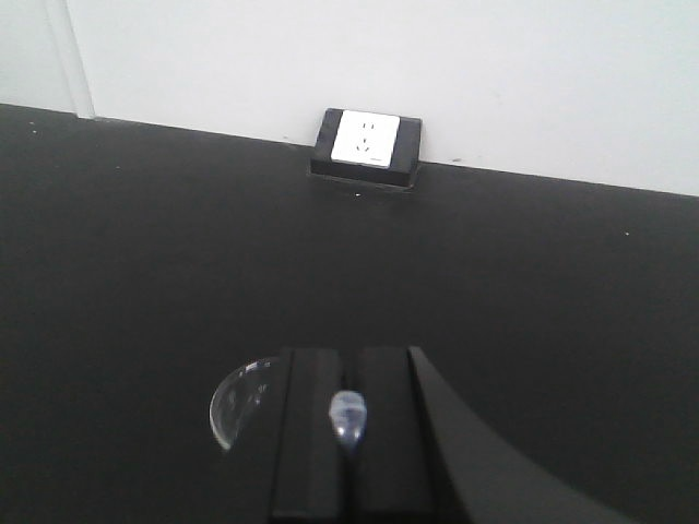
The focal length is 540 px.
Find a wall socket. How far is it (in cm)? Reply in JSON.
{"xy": [365, 139], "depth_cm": 76.7}
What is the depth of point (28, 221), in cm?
66.6
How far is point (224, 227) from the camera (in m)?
0.664
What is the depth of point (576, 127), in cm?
73.2
